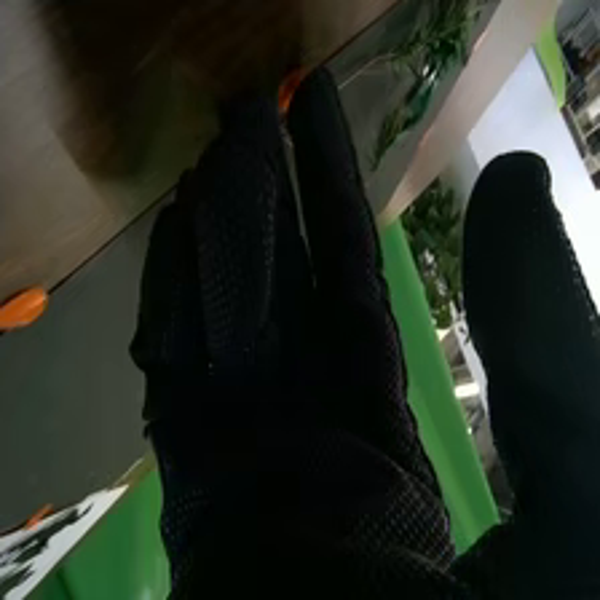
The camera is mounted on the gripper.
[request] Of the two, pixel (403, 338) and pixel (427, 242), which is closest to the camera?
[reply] Pixel (403, 338)
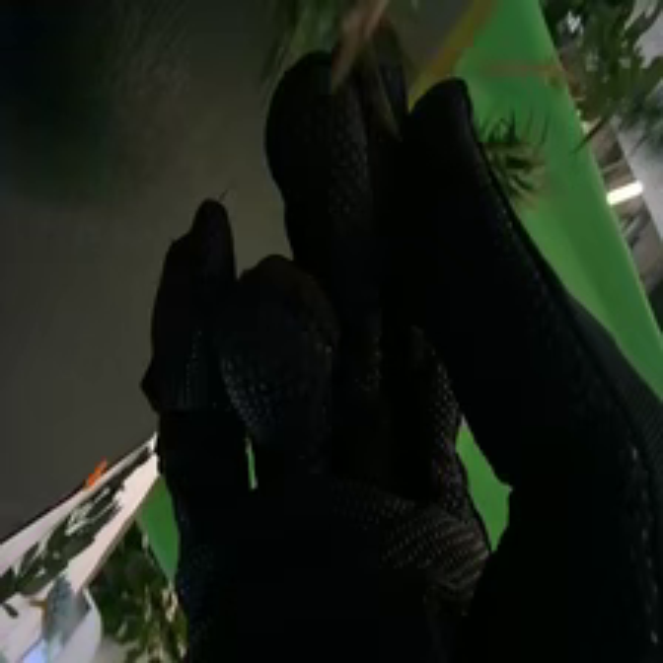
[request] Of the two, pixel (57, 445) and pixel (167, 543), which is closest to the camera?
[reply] Pixel (57, 445)
